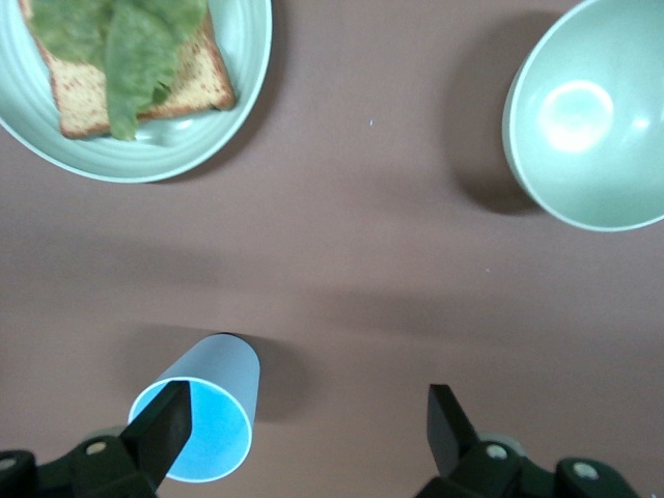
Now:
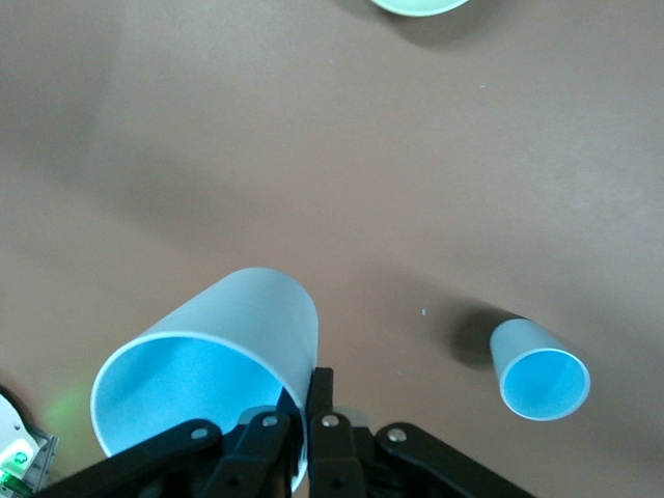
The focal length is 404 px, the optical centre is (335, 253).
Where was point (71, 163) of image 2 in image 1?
hidden
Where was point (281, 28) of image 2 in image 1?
[419, 251]
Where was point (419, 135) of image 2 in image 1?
[610, 318]
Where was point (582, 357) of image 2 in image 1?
out of view
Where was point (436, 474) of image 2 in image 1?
on the gripper
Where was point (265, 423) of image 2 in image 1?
on the gripper
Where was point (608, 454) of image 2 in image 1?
out of view
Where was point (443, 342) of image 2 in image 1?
out of view
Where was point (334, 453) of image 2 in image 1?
on the gripper
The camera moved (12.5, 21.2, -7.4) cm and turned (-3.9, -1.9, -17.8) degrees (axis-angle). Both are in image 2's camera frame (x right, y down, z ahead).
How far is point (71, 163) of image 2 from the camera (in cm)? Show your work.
In image 1: hidden, so can't triangulate
Depth ~ 44.3 cm
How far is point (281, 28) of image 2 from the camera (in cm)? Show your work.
In image 1: (419, 251)
Lens distortion: small
Without the rotation = (419, 251) rotated by (3.9, 1.9, 17.8) degrees = (434, 252)
Shift in y = 252 - 28 = 224 px
Pixels from centre = 252 - 253 = -1 px
Depth = (focal length * move down - pixels from centre * move ahead) / shift = (404 * 21.2 - (-1) * (-7.4)) / 224 = (8564.8 - 7.4) / 224 = 8557.4 / 224 = 38.2 cm
